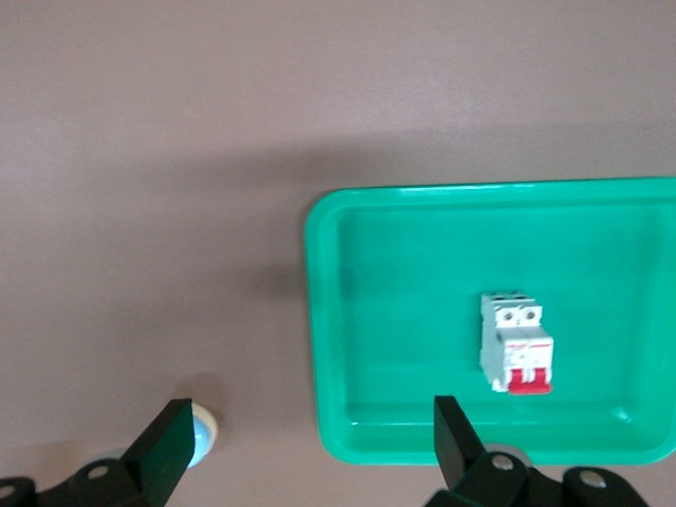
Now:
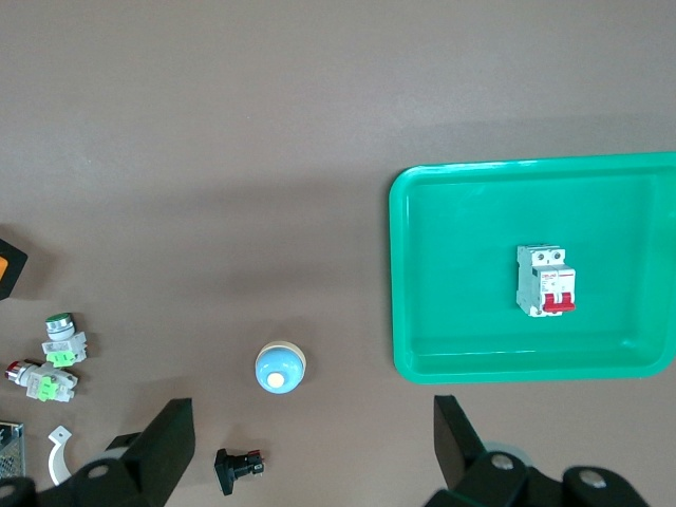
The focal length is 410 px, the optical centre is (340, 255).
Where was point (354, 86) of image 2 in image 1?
[259, 78]
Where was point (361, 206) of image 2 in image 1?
[276, 238]
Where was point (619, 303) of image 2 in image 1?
[614, 367]
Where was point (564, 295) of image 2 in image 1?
[537, 371]
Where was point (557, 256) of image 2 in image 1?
[530, 315]
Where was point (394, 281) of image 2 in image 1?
[316, 339]
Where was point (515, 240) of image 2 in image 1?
[479, 285]
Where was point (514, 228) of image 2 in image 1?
[478, 271]
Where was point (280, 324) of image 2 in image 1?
[181, 382]
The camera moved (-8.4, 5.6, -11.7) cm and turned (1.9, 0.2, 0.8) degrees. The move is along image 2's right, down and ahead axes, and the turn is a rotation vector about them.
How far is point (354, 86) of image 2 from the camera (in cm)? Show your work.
In image 1: (259, 78)
Lens distortion: small
With the camera's turn undone = (259, 78) rotated by (-1.9, -0.2, -0.8) degrees = (256, 95)
Disparity in x = 256 - 354 = -98 px
Pixels from centre = 256 - 340 = -84 px
Depth = (focal length × move right - pixels from centre × move ahead) / disparity = (410 × (-8.4) - (-84) × (-11.7)) / (-98) = (-3444 - 982.8) / (-98) = -4426.8 / (-98) = 45.2 cm
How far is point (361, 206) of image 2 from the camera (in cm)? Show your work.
In image 1: (276, 238)
Lens distortion: small
With the camera's turn undone = (276, 238) rotated by (-1.9, -0.2, -0.8) degrees = (274, 253)
Disparity in x = 274 - 361 = -87 px
Pixels from centre = 274 - 340 = -66 px
Depth = (focal length × move right - pixels from centre × move ahead) / disparity = (410 × (-8.4) - (-66) × (-11.7)) / (-87) = (-3444 - 772.2) / (-87) = -4216.2 / (-87) = 48.5 cm
